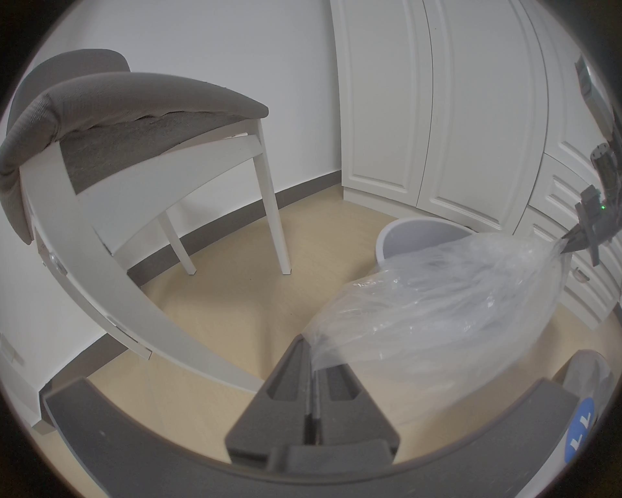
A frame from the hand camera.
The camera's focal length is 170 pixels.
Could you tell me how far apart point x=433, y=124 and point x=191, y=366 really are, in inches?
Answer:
Roughly 31.3 in in a straight line.
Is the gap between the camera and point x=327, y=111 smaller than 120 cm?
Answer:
yes
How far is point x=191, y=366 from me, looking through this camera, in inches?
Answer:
Roughly 4.0 in.
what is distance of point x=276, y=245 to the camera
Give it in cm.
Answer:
Point x=276, y=245 sits about 44.7 cm away.
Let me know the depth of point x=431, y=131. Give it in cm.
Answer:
Somewhere near 42.5 cm.
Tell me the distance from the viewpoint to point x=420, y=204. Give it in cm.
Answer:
Point x=420, y=204 sits about 60.0 cm away.
